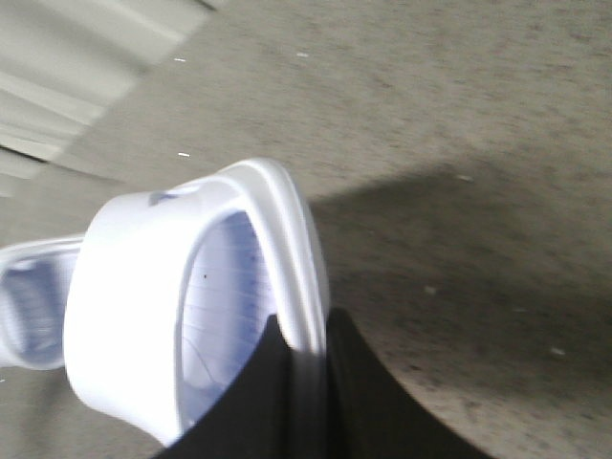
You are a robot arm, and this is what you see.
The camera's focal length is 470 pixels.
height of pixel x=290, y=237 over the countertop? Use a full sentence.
Relative to the countertop, the height of pixel x=290, y=237 is 14.2 cm.
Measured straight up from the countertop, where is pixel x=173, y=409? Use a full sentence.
Pixel x=173, y=409 is 14.3 cm above the countertop.
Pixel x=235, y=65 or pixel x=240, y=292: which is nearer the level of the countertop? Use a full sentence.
Of pixel x=235, y=65 and pixel x=240, y=292, pixel x=235, y=65 is lower.
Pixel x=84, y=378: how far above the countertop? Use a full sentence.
Pixel x=84, y=378 is 15.3 cm above the countertop.
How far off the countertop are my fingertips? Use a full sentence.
The fingertips are 12.7 cm off the countertop.
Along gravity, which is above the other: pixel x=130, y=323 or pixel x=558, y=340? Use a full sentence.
Of pixel x=130, y=323 and pixel x=558, y=340, pixel x=130, y=323 is higher.
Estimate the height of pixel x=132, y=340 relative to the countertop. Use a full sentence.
Measured up from the countertop, pixel x=132, y=340 is at 15.2 cm.
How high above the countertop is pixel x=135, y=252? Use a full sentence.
Pixel x=135, y=252 is 15.5 cm above the countertop.
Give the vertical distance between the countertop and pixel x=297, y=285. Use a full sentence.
Pixel x=297, y=285 is 14.2 cm above the countertop.
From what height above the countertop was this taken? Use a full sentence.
The camera is 21.3 cm above the countertop.
